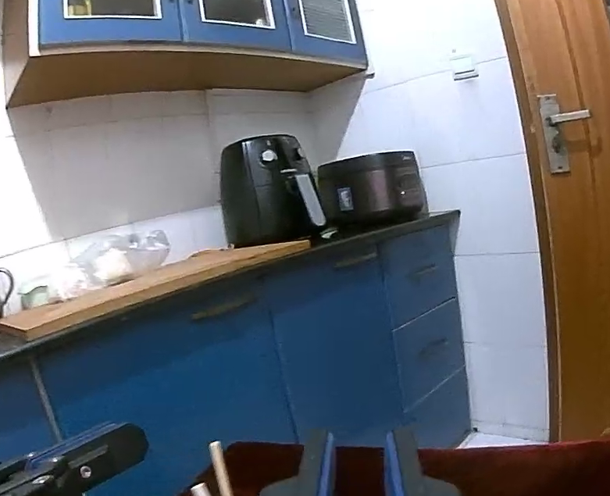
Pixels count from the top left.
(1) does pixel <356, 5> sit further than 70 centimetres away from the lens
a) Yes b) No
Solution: a
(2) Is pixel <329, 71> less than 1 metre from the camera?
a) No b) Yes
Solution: a
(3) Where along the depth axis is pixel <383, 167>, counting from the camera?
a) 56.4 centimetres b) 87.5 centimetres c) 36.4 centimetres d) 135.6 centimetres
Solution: d
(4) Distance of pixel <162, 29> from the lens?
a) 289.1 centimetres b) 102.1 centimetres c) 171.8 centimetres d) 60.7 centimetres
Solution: b
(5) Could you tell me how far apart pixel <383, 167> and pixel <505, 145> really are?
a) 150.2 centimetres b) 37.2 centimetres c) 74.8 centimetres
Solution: b
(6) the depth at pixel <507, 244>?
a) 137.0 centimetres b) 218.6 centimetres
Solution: a
